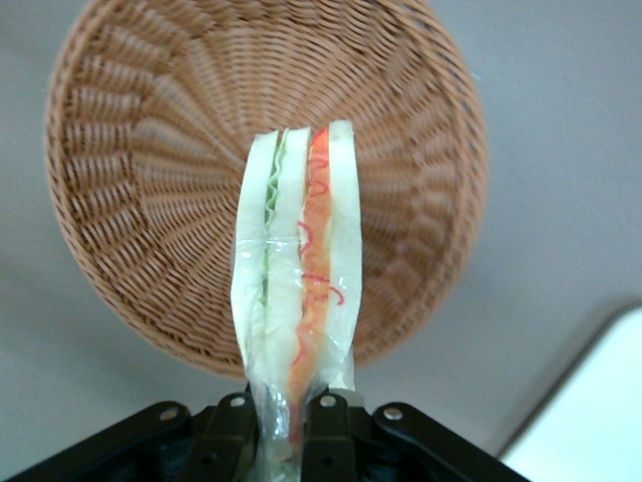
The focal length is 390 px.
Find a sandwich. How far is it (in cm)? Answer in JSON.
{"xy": [295, 300], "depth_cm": 13.4}
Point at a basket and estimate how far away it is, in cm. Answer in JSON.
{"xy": [151, 152], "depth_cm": 29.9}
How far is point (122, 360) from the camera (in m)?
0.371
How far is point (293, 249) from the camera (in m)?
0.143
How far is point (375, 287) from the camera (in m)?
0.295
